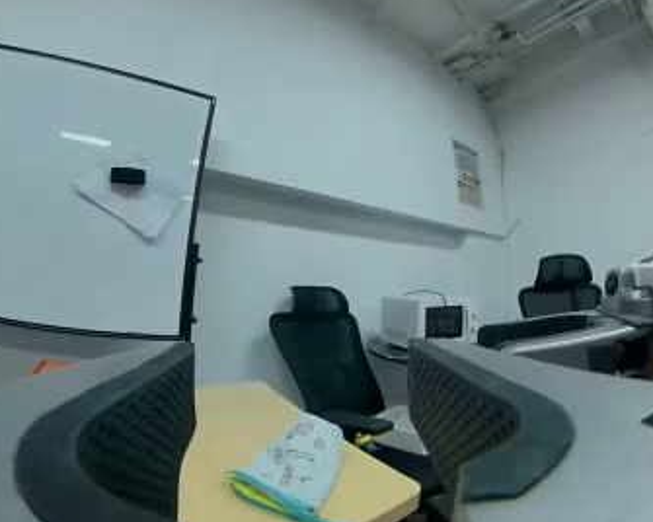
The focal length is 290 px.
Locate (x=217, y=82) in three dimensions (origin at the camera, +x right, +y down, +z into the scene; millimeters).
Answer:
(-482, -781, 1089)

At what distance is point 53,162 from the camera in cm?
63.8

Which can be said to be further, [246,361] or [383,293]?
[383,293]

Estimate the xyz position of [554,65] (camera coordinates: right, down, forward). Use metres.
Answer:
(2.280, -1.763, 2.079)

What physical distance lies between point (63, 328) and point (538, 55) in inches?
153.07

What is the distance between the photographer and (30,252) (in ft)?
2.02

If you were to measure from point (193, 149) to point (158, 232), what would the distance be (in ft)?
1.04

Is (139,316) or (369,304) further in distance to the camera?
(369,304)

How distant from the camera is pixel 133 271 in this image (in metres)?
0.80

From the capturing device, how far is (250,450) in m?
0.49

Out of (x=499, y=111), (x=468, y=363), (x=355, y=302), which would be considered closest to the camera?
(x=468, y=363)

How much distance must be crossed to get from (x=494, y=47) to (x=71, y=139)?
303.7 cm

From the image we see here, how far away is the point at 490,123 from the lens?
2.74 m

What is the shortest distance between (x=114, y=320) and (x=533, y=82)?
372.9 centimetres

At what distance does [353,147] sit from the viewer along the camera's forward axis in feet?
5.07

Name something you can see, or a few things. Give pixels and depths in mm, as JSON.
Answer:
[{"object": "pouch", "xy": [283, 462], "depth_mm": 417}]

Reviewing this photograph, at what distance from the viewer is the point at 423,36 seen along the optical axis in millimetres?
2003

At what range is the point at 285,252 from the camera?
1448 mm
